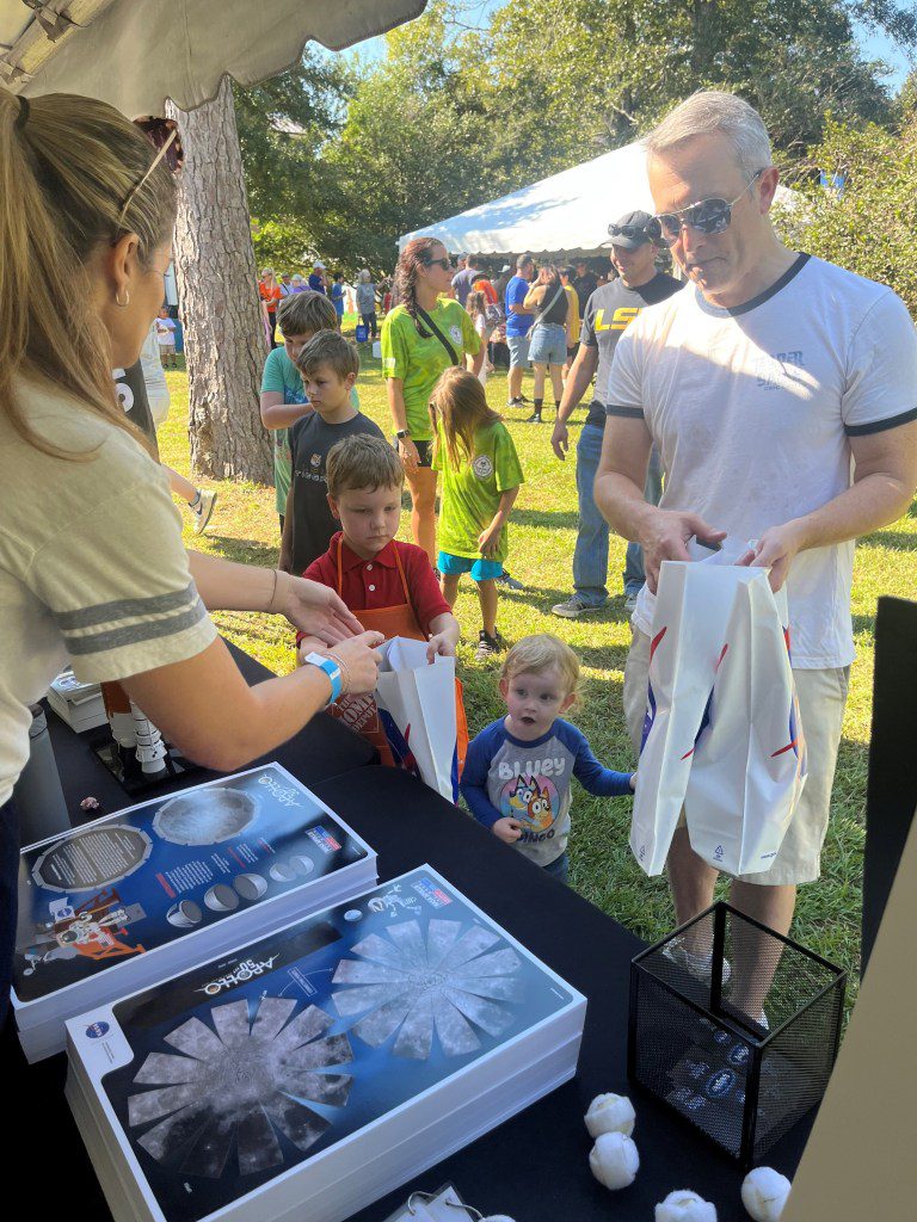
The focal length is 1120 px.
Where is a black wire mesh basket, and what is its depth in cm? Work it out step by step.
Location: (734, 1029)
Opposite edges: (701, 914), (769, 1147)
Span in pixels = √((769 − 701)² + (1147 − 914)²) = 243 px
Real span ≈ 19.3 cm
Distance = focal length × real span / span in pixels = 1120 × 19.3 / 243 = 89.0 cm
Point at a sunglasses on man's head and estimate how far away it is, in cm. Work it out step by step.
Location: (697, 216)
Opposite edges: (648, 236), (763, 172)
Span in pixels = √((763 − 648)² + (236 − 172)²) = 132 px
Real span ≈ 15.2 cm
Distance = focal length × real span / span in pixels = 1120 × 15.2 / 132 = 129.0 cm
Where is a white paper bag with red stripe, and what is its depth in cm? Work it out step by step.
Location: (678, 692)
Opposite edges: (647, 872), (703, 560)
Span in pixels = √((703 − 647)² + (872 − 560)²) = 317 px
Real span ≈ 33.7 cm
Distance = focal length × real span / span in pixels = 1120 × 33.7 / 317 = 119.1 cm
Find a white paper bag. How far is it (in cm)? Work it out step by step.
Location: (728, 693)
Opposite edges: (717, 866), (724, 547)
Span in pixels = √((724 − 717)² + (866 − 547)²) = 319 px
Real span ≈ 34.1 cm
Distance = focal length × real span / span in pixels = 1120 × 34.1 / 319 = 119.7 cm
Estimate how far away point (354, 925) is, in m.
0.989
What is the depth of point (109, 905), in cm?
104.4
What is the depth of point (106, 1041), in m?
0.884
